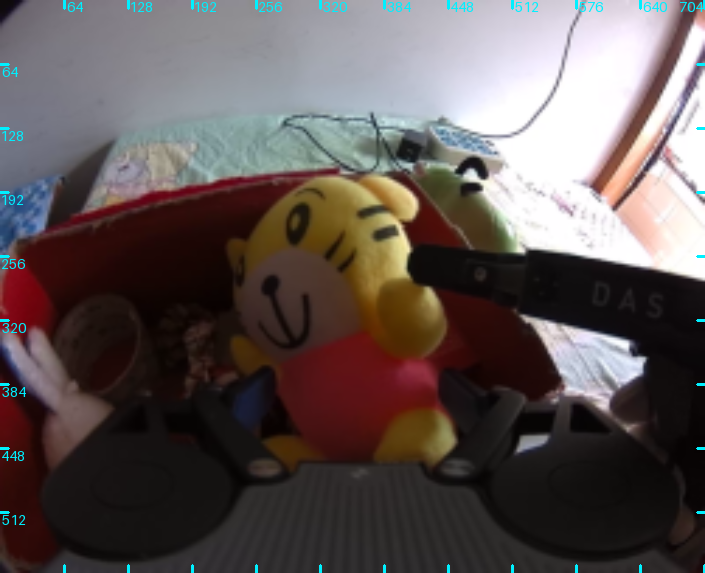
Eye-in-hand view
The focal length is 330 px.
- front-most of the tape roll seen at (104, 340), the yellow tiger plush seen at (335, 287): The yellow tiger plush
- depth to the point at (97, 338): 20cm
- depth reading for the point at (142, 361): 18cm
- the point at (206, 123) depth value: 48cm
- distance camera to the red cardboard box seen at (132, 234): 16cm
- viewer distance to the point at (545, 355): 16cm
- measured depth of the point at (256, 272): 16cm
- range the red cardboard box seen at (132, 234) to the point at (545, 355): 25cm
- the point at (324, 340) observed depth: 15cm
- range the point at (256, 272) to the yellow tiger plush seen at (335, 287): 5cm
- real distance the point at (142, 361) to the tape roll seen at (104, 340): 8cm
